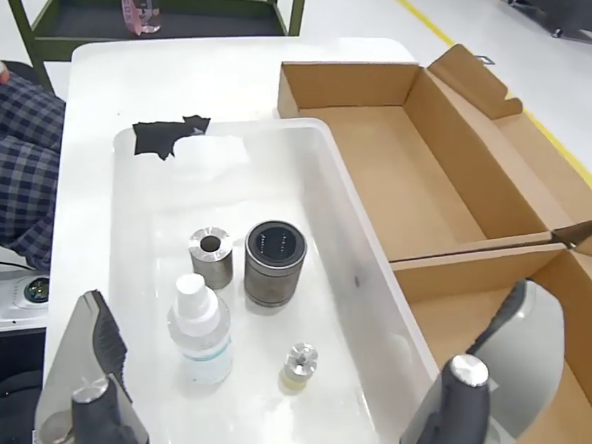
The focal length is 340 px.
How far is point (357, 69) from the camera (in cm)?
48.3
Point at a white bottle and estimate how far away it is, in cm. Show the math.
Pixel: (200, 318)
Opposite edges: (169, 330), (230, 327)
Size in pixels = sqrt((230 - 169)**2 + (330 - 327)**2) = 61 px
Physical size ~ 3.9 cm
Distance from the camera = focal length * physical size / size in pixels = 340 * 3.9 / 61 = 21.7 cm
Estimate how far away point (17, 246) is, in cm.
49.0
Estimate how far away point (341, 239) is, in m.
0.315
